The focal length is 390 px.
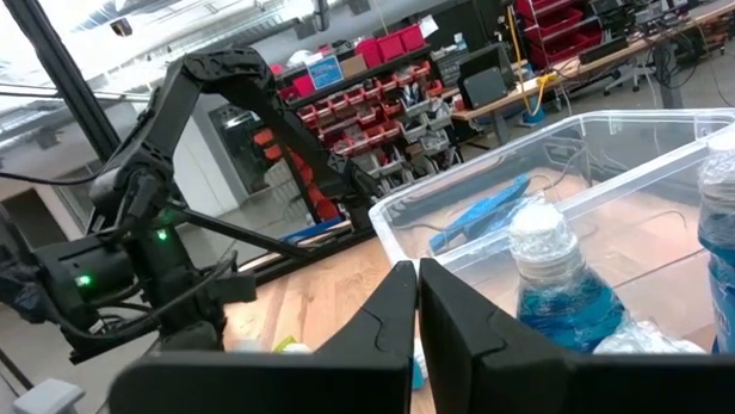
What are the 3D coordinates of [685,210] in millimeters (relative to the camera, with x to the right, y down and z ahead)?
(207, 2, 245)

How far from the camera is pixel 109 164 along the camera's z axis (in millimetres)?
419

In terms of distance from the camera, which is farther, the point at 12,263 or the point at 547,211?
the point at 12,263

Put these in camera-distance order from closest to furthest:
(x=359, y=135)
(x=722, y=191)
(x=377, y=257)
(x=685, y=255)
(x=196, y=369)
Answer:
(x=196, y=369) < (x=722, y=191) < (x=685, y=255) < (x=377, y=257) < (x=359, y=135)

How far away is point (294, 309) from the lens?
0.604 metres

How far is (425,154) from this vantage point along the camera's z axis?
238.5cm

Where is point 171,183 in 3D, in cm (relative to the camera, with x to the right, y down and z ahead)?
(-22.0, -2.7, 43.5)

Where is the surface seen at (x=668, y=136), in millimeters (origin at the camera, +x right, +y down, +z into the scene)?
(243, -57, 305)

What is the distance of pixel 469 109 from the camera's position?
2.403m

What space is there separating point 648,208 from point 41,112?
5084mm

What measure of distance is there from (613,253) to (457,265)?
0.368 feet

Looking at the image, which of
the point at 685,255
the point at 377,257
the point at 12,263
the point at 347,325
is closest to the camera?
the point at 347,325

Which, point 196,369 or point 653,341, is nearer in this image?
point 196,369

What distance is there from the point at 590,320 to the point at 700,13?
3.471 metres

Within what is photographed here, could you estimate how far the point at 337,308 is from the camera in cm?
54.8

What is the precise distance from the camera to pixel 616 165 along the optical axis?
376mm

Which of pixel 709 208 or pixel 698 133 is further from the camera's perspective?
pixel 698 133

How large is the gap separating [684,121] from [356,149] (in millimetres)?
2038

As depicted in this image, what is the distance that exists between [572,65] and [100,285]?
260.9 centimetres

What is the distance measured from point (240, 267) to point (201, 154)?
13.911ft

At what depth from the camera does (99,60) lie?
12.224 ft

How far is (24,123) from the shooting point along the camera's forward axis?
12.699 feet

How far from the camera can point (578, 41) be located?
3.583m
